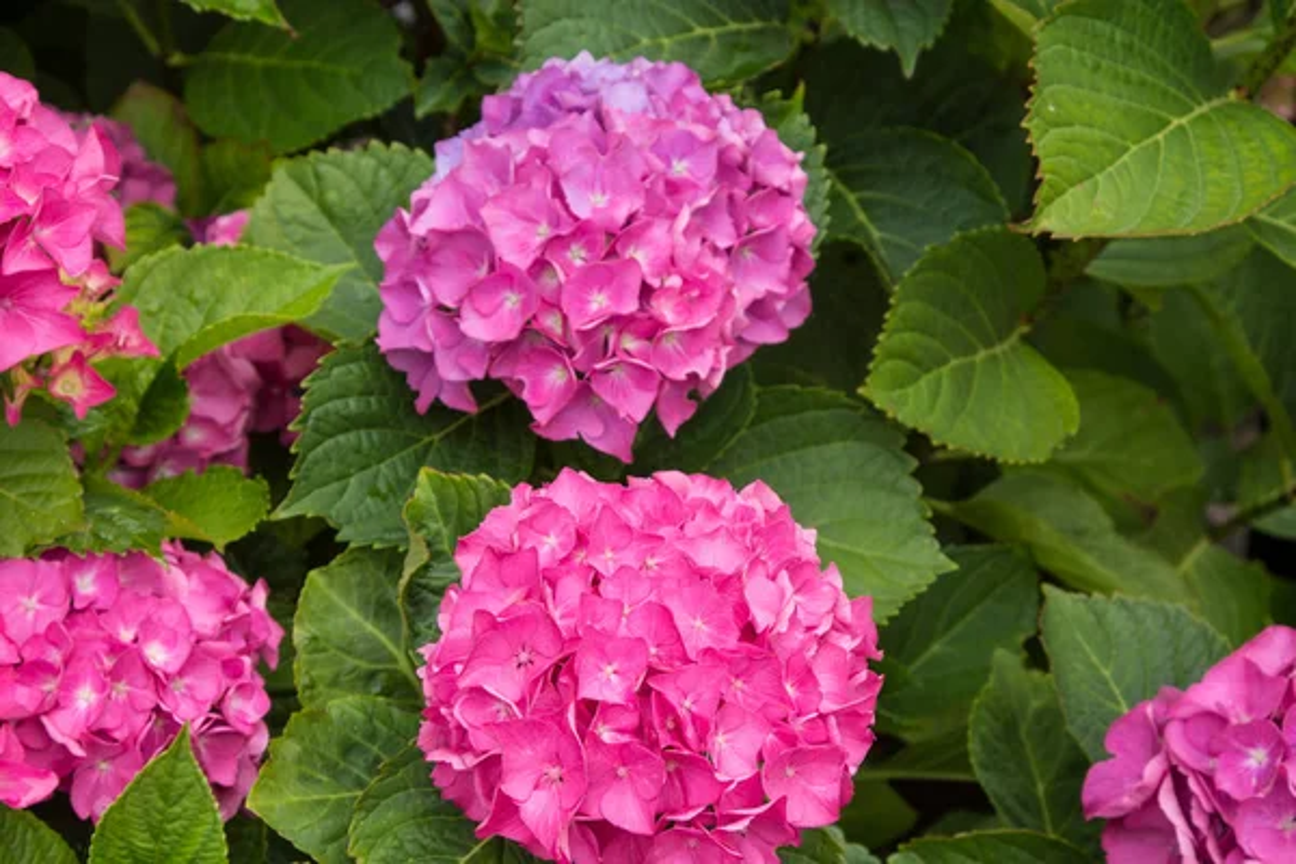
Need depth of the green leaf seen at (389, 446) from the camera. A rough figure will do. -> 87 centimeters
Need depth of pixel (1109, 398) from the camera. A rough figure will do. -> 113 centimeters
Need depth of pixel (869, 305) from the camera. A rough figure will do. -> 106 centimeters
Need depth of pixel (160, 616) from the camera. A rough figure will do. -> 80 centimeters
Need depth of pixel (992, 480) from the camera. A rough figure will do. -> 111 centimeters
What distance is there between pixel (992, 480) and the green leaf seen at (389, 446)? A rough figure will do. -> 35 centimeters
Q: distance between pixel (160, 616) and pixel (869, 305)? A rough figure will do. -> 39 centimeters
